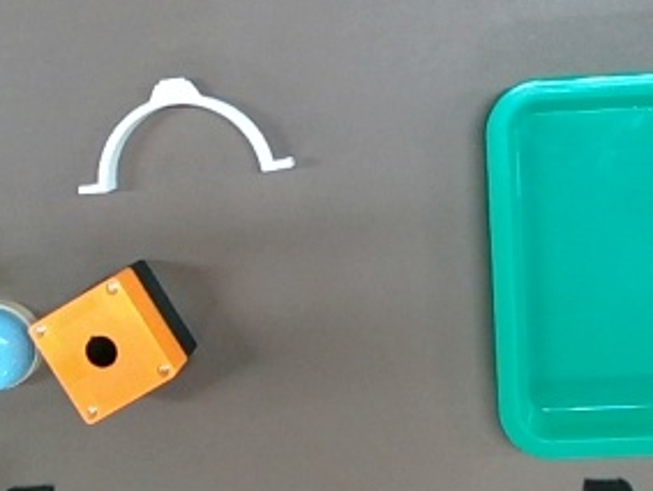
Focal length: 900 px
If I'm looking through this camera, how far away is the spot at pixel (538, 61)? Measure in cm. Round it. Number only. 60
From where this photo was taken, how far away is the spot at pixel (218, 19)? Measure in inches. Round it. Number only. 24
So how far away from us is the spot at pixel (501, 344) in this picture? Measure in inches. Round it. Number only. 24
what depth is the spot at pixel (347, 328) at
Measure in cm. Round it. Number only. 65
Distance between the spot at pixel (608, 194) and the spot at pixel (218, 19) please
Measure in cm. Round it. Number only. 30
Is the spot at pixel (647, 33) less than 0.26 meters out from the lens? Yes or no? no
